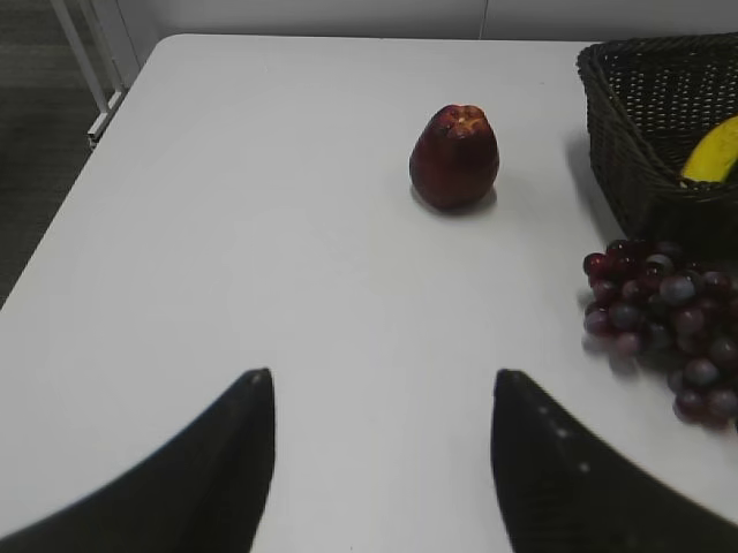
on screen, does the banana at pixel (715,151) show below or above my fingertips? above
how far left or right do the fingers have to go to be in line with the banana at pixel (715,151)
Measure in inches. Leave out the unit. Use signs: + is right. 10.3
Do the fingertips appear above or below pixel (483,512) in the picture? above
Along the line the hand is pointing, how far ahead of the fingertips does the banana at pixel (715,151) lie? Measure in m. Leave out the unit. 0.345
